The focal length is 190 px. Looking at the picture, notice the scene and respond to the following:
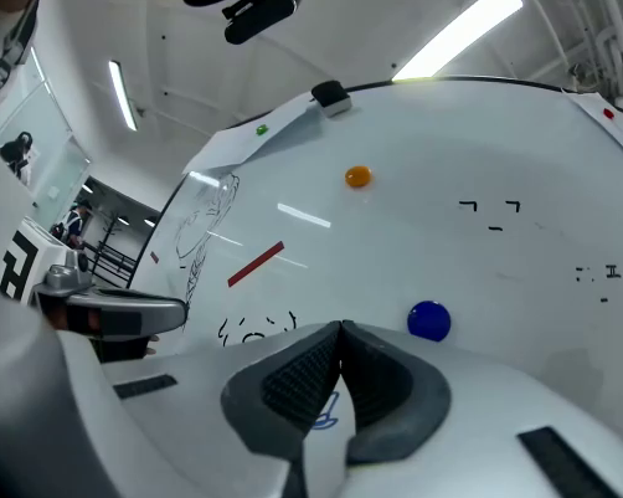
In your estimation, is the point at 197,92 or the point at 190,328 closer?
the point at 190,328

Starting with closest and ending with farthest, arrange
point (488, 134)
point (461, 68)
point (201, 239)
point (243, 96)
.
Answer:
1. point (488, 134)
2. point (201, 239)
3. point (461, 68)
4. point (243, 96)

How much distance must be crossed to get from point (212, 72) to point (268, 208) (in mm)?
3161

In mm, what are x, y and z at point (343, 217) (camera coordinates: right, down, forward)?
(31, -31, 184)

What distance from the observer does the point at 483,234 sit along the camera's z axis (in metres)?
0.115

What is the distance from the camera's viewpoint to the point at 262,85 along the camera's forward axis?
1936 millimetres

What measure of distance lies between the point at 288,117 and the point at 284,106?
0.095 meters

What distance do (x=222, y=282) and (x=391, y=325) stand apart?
18.9 centimetres

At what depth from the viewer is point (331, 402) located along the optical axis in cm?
12.1

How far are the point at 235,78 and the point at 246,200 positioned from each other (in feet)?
9.522

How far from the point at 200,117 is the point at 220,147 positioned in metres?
3.227

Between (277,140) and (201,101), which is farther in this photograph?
(201,101)

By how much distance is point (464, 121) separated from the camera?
0.539 ft

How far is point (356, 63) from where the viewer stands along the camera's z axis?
1.428 metres

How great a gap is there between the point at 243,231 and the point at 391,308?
0.645ft

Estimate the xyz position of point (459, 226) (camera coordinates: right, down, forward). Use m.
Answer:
(0.124, -0.017, 0.127)

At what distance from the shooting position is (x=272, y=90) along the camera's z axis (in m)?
1.974

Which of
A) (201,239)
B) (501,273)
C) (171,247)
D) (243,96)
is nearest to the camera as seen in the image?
(501,273)

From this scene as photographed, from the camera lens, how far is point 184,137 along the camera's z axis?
8.790 feet

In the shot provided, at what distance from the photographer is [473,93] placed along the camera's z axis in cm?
17.6

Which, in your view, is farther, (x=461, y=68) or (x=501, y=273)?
(x=461, y=68)

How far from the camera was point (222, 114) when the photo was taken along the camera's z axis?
244.5cm

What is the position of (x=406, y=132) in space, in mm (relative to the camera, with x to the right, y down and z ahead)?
(122, -154, 198)
